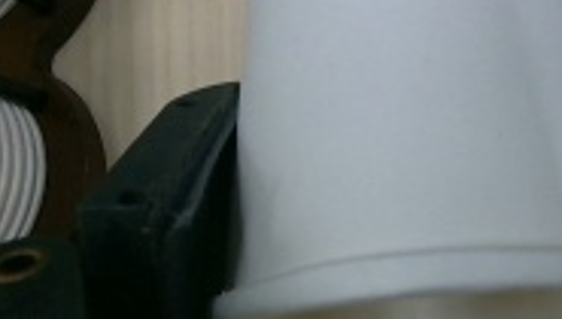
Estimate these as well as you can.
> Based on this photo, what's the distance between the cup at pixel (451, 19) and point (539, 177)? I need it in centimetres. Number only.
2
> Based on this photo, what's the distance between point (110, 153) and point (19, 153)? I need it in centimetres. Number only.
3
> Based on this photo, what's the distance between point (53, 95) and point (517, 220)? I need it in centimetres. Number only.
21
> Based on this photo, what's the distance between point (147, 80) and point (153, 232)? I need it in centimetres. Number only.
19
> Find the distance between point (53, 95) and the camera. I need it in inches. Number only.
10
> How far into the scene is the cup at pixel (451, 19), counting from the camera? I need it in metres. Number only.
0.06
